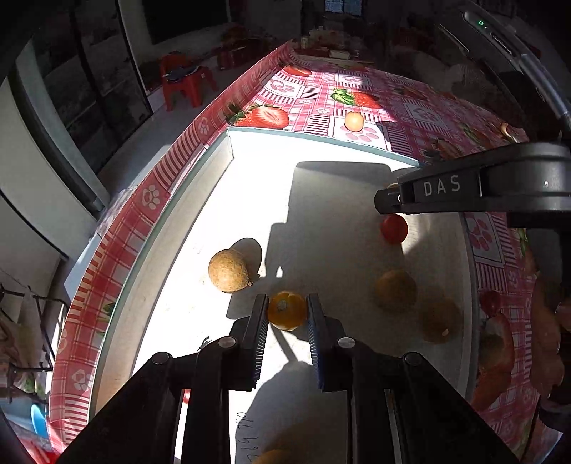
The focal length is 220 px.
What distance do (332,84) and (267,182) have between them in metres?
0.30

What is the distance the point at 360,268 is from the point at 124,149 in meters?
1.86

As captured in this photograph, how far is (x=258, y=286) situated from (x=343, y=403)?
9.0 centimetres

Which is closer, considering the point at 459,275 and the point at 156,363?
the point at 156,363

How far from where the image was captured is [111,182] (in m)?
1.05

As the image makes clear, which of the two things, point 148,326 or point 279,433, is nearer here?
point 279,433

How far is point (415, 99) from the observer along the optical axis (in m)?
0.31

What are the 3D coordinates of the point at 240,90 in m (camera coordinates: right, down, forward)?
(-0.061, -0.199, 0.231)

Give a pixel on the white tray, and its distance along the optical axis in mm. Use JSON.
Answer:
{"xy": [228, 150], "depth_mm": 189}

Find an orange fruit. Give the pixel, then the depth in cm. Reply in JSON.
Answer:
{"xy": [286, 309], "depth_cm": 10.5}

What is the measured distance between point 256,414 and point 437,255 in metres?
0.17

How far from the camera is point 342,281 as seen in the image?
0.451ft

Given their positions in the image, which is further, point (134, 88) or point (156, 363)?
point (134, 88)

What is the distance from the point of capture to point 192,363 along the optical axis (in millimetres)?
65

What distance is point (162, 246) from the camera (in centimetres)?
13.3

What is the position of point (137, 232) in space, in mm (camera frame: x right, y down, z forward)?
(-111, -8, 135)

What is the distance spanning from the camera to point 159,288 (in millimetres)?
135

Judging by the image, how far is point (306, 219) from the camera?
0.16 metres

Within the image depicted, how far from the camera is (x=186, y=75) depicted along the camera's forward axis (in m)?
1.26
